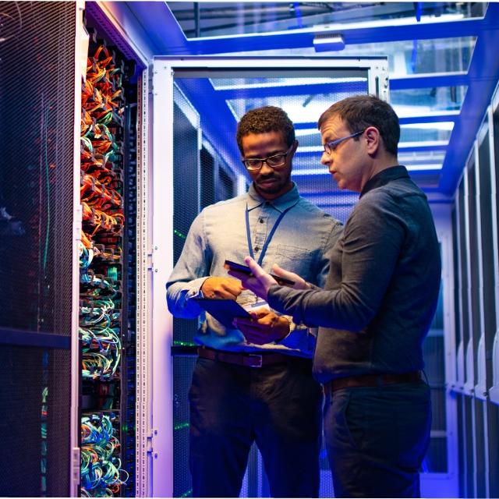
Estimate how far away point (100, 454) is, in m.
3.260
